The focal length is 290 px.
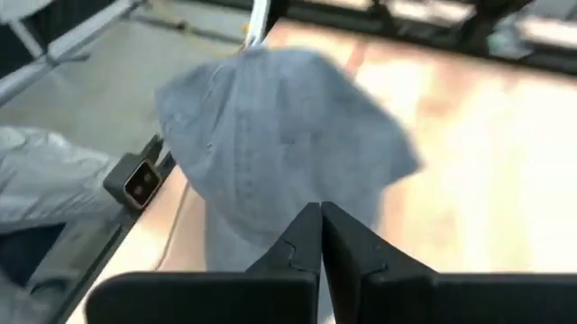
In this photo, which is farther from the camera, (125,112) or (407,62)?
(125,112)

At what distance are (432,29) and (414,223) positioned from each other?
35.0cm

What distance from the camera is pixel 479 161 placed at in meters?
0.347

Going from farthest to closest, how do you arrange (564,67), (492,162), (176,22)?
(176,22) → (564,67) → (492,162)

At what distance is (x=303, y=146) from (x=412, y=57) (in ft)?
1.222

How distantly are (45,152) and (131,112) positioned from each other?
0.703 meters

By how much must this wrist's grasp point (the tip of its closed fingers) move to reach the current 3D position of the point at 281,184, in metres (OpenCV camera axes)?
(-0.015, -0.006, 0.062)

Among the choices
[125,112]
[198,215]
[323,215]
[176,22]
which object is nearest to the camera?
[323,215]

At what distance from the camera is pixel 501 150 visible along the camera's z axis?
0.356 meters

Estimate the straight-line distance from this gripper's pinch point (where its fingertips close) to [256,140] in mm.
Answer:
68

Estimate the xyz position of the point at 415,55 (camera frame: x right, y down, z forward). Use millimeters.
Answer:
(199, -172, 455)

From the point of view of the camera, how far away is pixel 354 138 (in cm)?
17.6

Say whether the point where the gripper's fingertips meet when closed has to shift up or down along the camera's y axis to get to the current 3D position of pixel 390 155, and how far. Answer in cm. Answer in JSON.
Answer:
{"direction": "up", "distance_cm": 2.4}

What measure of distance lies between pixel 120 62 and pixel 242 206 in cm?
146.2

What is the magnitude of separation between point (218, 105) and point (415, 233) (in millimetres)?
237

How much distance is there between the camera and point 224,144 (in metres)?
0.163

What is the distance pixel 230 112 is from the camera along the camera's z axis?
161mm

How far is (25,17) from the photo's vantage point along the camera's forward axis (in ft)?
3.923

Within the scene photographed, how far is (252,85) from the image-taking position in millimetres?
161

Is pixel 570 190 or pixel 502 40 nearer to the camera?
pixel 570 190

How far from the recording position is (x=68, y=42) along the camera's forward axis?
1.348 metres

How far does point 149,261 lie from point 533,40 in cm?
62.0

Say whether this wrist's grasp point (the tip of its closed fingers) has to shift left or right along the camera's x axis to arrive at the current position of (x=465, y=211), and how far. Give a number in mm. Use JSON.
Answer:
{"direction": "right", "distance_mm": 179}

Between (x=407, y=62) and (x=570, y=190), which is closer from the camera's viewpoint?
(x=570, y=190)

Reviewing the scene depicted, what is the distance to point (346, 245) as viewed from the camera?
70 mm

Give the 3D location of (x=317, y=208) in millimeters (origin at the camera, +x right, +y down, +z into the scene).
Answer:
(9, 15, 96)

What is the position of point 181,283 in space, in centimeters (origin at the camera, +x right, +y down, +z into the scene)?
(-1.2, 1.4, 3.3)
